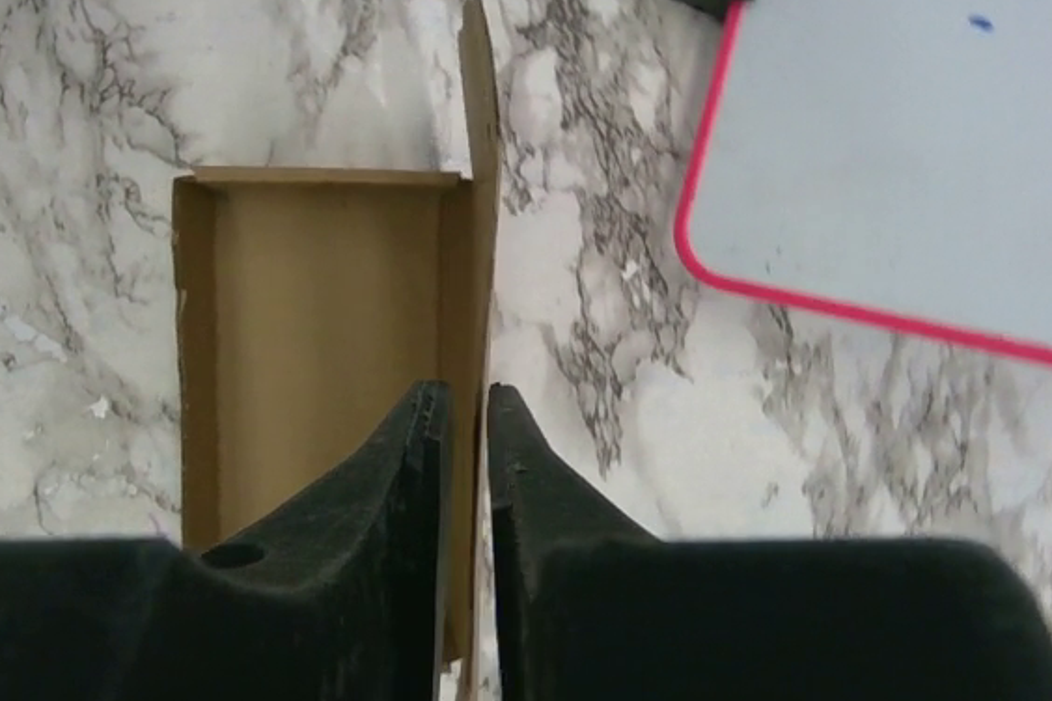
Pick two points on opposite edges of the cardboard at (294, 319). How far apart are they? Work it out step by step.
Physical span ≈ 11.7 cm
Edge pixels: (177, 314), (485, 329)
Span in the image = sqrt((485 - 177)^2 + (329 - 314)^2) = 308 px
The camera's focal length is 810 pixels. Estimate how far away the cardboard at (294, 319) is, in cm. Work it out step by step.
Depth = focal length * physical span / span in the image = 810 * 11.7 / 308 = 30.8 cm
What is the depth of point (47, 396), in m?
0.309
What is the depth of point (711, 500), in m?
0.371
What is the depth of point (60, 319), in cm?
30.8
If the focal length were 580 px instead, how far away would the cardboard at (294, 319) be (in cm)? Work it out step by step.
Depth = focal length * physical span / span in the image = 580 * 11.7 / 308 = 22.0 cm
